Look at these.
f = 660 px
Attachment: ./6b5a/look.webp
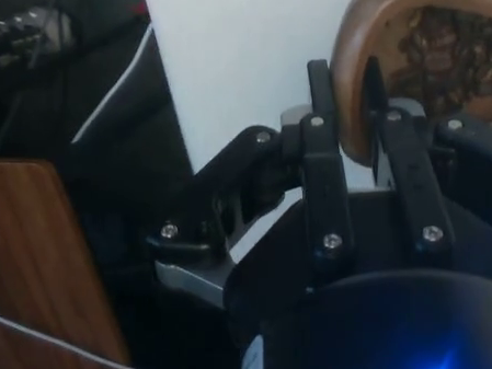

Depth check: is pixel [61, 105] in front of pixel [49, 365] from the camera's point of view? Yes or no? no
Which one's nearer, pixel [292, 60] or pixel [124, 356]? pixel [292, 60]
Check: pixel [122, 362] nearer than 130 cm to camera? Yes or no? yes
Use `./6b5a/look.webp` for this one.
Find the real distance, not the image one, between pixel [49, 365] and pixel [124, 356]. 13.0 cm
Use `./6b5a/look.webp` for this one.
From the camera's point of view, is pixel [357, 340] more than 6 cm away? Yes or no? yes
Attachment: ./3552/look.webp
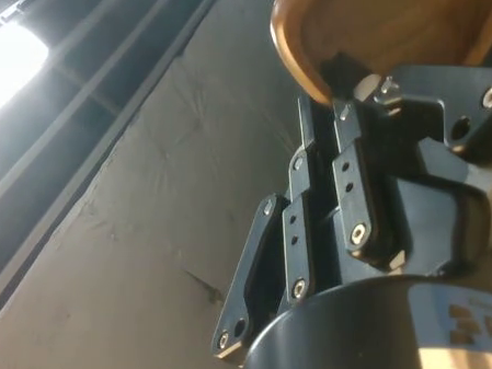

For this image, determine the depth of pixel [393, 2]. 21.3 cm
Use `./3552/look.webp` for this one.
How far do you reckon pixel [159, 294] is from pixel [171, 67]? 105.4 cm
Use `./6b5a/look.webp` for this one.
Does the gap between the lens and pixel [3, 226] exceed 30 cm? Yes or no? yes
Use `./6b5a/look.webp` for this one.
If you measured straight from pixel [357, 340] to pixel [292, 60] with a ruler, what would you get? 35.3 cm
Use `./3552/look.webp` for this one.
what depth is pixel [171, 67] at 273.4 cm
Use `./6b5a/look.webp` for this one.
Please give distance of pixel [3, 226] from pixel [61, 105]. 86.6 cm
